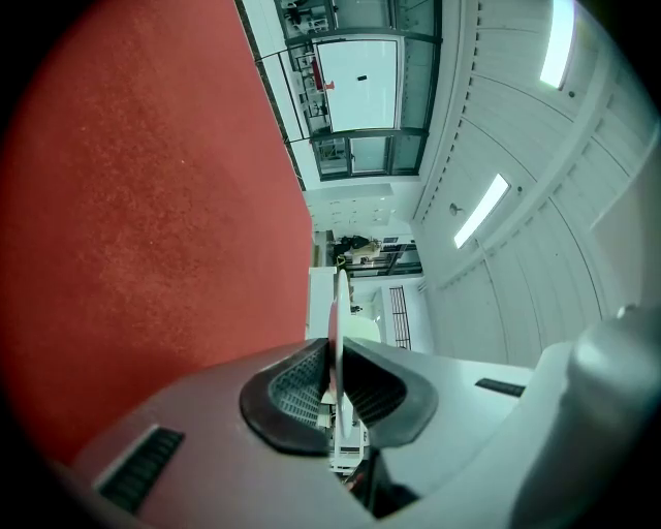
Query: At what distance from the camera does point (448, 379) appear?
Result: About 5.5 cm.
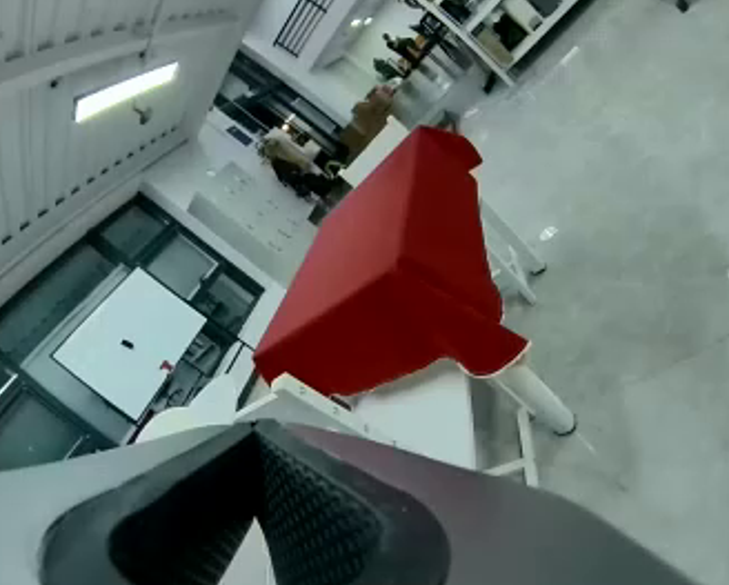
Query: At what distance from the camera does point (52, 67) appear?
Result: About 102.2 cm.
